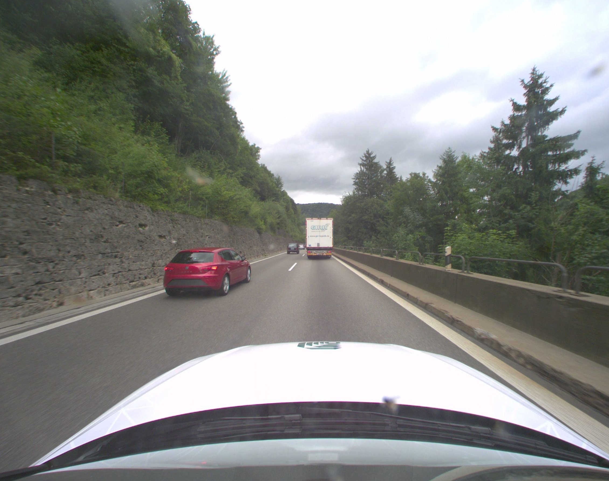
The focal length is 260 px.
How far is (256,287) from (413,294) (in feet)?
17.1

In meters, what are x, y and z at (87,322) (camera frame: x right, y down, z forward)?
(-4.37, 1.63, 5.48)

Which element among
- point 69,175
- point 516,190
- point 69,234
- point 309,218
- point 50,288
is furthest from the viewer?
point 309,218

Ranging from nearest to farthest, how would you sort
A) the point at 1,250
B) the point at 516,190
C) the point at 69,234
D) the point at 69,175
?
the point at 1,250 → the point at 69,234 → the point at 69,175 → the point at 516,190

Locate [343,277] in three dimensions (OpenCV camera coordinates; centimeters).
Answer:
(177, 164, 1150)

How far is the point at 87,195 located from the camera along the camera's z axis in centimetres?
814

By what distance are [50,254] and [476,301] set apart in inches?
382

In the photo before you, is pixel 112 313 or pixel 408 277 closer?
pixel 112 313

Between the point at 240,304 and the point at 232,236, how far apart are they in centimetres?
1531

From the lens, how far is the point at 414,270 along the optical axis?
8.55 metres

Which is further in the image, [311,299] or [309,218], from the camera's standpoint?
[309,218]

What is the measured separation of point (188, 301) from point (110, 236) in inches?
174

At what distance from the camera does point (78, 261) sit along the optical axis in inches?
286

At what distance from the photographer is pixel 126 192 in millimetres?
10425

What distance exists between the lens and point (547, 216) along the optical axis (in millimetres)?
15117

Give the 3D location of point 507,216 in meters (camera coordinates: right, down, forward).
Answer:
(12.50, -1.45, 15.52)

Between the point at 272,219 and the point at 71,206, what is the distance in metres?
36.4

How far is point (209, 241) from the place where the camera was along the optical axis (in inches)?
641

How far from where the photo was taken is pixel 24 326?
17.1 feet

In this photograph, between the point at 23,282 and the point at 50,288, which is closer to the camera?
the point at 23,282

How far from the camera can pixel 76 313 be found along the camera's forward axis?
6052 millimetres

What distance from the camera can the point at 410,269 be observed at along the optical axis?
888 cm

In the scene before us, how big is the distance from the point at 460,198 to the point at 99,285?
88.0 feet
